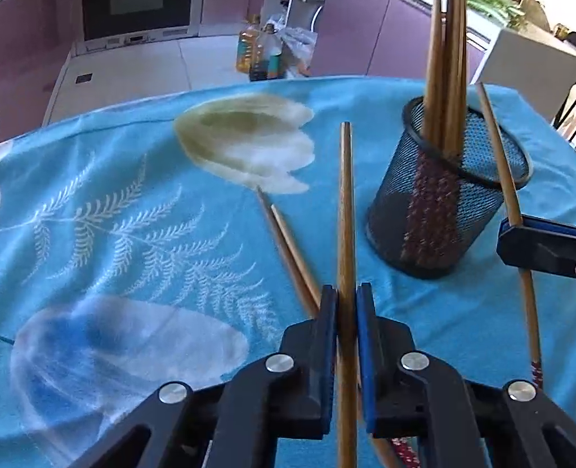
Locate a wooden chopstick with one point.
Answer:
[346, 209]

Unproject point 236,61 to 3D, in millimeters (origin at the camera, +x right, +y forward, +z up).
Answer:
(-327, 1824, 986)

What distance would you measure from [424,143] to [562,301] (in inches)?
8.07

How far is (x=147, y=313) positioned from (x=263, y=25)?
176.1cm

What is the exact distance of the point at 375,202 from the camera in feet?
0.808

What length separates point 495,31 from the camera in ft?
1.903

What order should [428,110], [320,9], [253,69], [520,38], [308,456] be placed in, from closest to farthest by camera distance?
[308,456], [428,110], [520,38], [320,9], [253,69]

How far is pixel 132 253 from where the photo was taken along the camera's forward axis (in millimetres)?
213

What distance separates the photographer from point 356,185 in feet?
0.932

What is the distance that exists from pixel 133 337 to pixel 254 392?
0.136m

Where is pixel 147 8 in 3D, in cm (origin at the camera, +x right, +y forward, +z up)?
(-98.9, 179.0, 142.1)

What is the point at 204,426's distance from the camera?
0.238 feet

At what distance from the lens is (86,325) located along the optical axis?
0.178m

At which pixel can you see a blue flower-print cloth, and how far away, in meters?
(104, 226), 0.222 meters

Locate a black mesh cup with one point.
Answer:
(445, 204)

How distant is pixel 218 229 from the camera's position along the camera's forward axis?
0.781 ft

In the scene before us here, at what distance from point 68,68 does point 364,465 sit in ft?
7.872

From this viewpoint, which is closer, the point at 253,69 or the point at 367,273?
the point at 367,273

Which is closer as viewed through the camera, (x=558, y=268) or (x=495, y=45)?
(x=558, y=268)

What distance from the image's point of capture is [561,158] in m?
0.377
